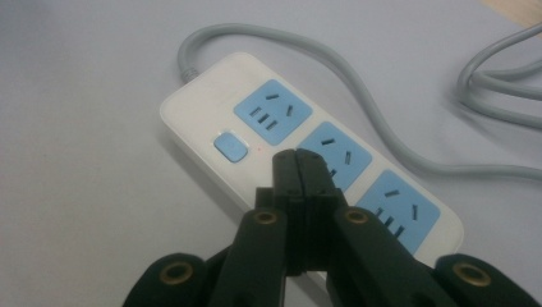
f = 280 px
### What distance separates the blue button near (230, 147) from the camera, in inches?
The distance between the lens and the blue button near (230, 147) is 5.8 in.

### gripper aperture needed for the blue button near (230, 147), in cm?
The breadth of the blue button near (230, 147) is about 1.2 cm.

